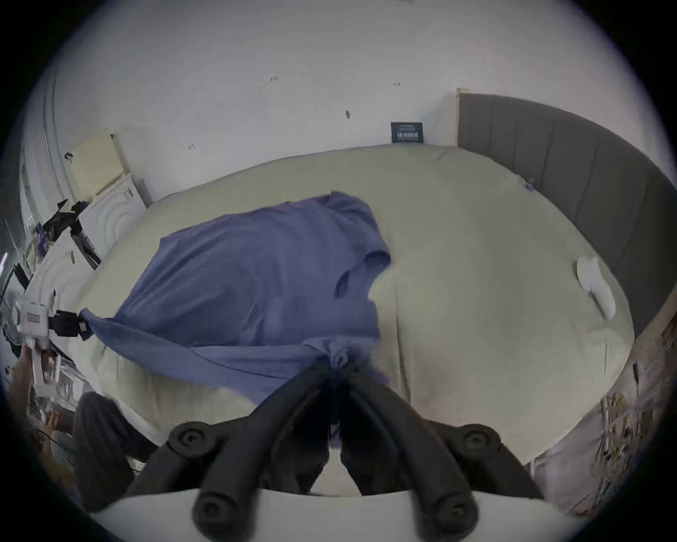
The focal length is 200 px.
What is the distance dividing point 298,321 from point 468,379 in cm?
20.4

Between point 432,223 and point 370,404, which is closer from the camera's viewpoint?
point 370,404

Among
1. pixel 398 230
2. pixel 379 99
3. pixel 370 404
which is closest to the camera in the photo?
pixel 370 404

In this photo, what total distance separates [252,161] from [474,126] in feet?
3.863

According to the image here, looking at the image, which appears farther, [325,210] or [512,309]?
[325,210]

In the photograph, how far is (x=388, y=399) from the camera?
0.066 m

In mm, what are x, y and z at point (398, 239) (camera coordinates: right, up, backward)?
(103, 55, -328)

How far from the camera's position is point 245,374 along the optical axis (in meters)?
0.167

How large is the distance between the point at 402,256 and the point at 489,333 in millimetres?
171

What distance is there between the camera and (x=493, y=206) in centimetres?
35.1

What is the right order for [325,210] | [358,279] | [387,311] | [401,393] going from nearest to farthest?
[401,393]
[387,311]
[358,279]
[325,210]

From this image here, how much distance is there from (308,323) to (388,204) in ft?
1.016

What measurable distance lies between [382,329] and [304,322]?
0.091 meters

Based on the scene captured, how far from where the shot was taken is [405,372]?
188mm

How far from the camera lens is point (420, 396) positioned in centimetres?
16.7

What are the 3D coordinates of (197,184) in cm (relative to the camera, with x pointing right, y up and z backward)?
(-95.9, 59.7, -106.8)

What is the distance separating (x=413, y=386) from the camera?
176 millimetres

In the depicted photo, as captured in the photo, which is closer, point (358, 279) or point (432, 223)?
point (358, 279)

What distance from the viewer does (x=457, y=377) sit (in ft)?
0.558

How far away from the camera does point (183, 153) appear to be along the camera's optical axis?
901 millimetres

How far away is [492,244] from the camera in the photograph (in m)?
0.280

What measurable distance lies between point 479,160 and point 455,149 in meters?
0.221

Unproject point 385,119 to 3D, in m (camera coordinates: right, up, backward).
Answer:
(0.247, 0.796, -0.835)
